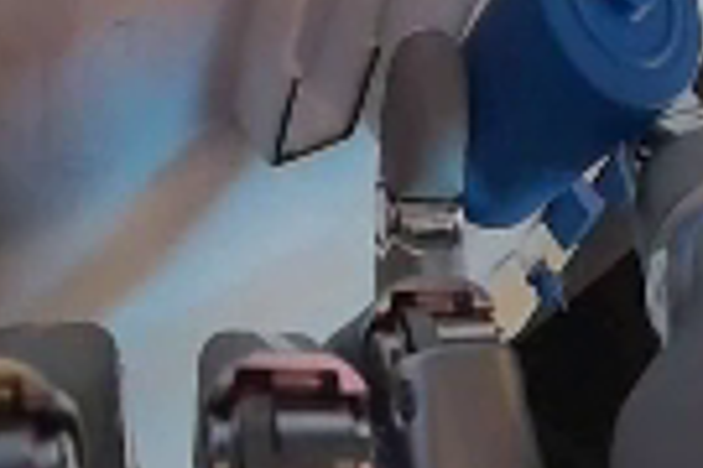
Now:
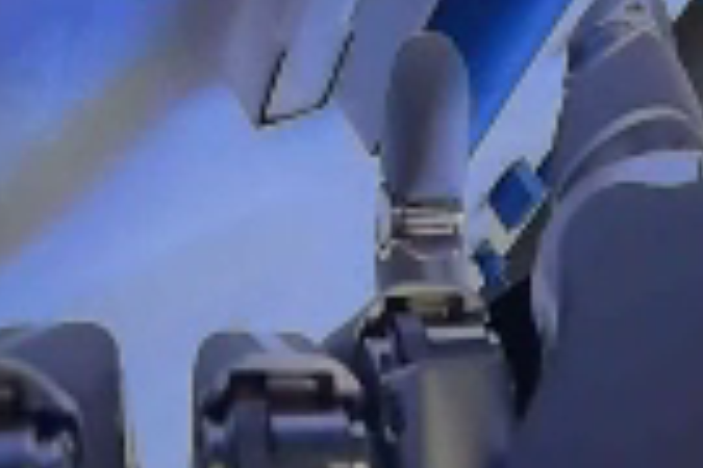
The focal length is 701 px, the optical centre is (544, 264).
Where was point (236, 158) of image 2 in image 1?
[250, 204]
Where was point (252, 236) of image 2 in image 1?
[286, 278]
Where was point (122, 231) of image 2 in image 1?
[134, 287]
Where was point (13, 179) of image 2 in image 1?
out of view
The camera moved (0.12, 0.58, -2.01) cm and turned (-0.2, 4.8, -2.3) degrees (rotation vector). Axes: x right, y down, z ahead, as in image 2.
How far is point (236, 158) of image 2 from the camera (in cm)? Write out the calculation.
Same point in image 1: (250, 204)
Lens distortion: too large to triangulate
Depth: about 15.7 cm
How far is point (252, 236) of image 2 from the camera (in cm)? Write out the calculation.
Same point in image 1: (286, 278)
Lens distortion: too large to triangulate
Depth: about 19.1 cm
